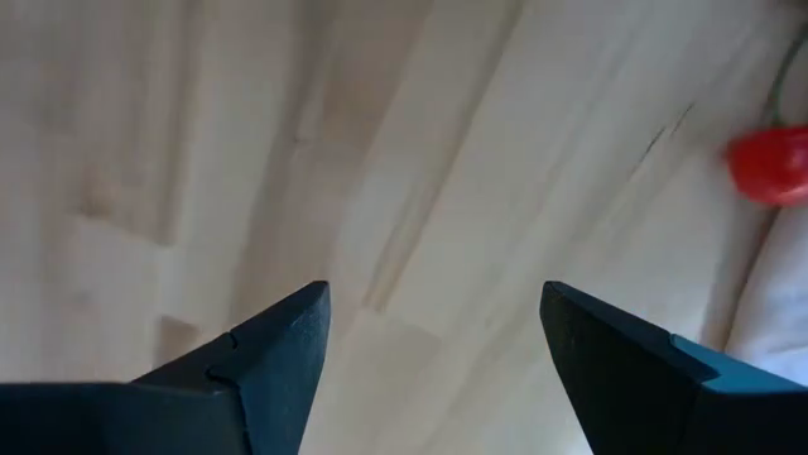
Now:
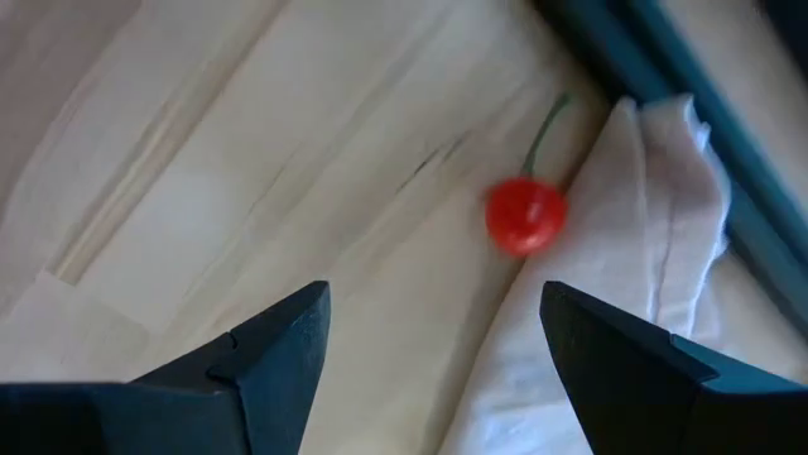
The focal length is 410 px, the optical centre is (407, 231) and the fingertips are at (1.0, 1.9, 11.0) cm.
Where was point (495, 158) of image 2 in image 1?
[731, 114]
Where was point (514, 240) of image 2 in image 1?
[775, 191]
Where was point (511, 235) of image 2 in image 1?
[770, 186]
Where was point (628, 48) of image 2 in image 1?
out of view
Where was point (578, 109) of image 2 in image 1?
out of view
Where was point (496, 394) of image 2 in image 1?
[771, 337]
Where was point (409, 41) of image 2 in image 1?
[628, 28]
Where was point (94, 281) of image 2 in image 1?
[394, 307]
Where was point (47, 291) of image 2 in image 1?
[365, 321]
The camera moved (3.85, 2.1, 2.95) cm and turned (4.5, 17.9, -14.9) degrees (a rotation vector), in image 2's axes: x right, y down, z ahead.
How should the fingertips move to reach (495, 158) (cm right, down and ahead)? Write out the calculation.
In image 1: (731, 114)
Lens distortion: small
Without the rotation = (731, 114) rotated by (-4.5, -17.9, 14.9) degrees = (569, 221)
Shift in x = 569 - 495 = 74 px
Pixels from centre = 569 - 407 = 162 px
Depth = (focal length × move right - pixels from centre × move ahead) / shift = (410 × 3.85 - 162 × 2.95) / 74 = (1578.5 - 477.9) / 74 = 1100.6 / 74 = 14.9 cm
Right of the camera = (x - centre x) × depth / focal length = (495 - 407) × 14.9 / 410 = 3.2 cm
Down from the camera = (y - centre y) × depth / focal length = (158 - 231) × 14.9 / 410 = -2.7 cm
Offset = (right, down, depth) - fingertips = (3.2, -2.7, 14.9) - (1.0, 1.9, 11.0) = (2.2, -4.6, 3.9) cm
Is that point where the fingertips would close? no
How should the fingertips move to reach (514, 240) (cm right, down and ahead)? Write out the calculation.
In image 1: (775, 191)
Lens distortion: small
Without the rotation = (775, 191) rotated by (-4.5, -17.9, 14.9) degrees = (586, 291)
Shift in x = 586 - 514 = 72 px
Pixels from centre = 586 - 407 = 179 px
Depth = (focal length × move right - pixels from centre × move ahead) / shift = (410 × 3.85 - 179 × 2.95) / 72 = (1578.5 - 528.05) / 72 = 1050.45 / 72 = 14.6 cm
Right of the camera = (x - centre x) × depth / focal length = (514 - 407) × 14.6 / 410 = 3.8 cm
Down from the camera = (y - centre y) × depth / focal length = (240 - 231) × 14.6 / 410 = 0.3 cm
Offset = (right, down, depth) - fingertips = (3.8, 0.3, 14.6) - (1.0, 1.9, 11.0) = (2.8, -1.6, 3.6) cm
Is that point where the fingertips would close? no
